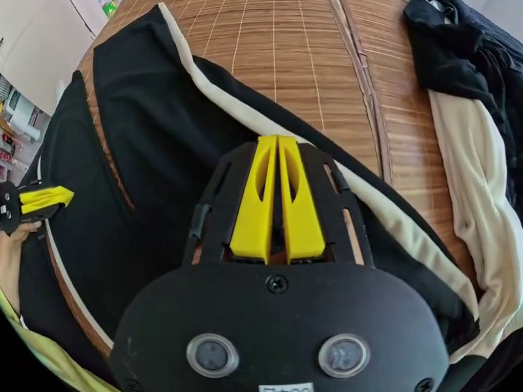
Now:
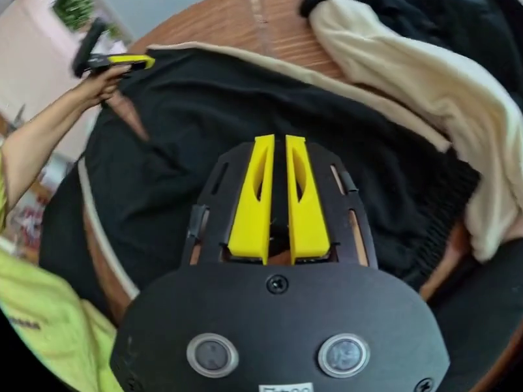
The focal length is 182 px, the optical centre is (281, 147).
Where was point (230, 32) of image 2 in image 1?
[304, 43]
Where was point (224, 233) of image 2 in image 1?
on the gripper
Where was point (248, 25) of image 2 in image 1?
[333, 43]
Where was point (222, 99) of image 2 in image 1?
hidden
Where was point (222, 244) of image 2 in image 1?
on the gripper
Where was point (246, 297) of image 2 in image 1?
on the gripper
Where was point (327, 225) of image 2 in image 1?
on the gripper
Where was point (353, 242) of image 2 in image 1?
on the gripper
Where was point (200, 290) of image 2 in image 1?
on the gripper
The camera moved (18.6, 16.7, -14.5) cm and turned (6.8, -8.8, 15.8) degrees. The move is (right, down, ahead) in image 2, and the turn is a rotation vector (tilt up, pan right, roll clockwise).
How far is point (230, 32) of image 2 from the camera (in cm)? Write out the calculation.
Match in image 1: (304, 43)
Lens distortion: too large to triangulate
Estimated depth ≈ 45.0 cm
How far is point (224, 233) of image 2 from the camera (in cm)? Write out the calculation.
Match in image 1: it moves with the camera, so can't triangulate
Estimated depth ≈ 6.4 cm
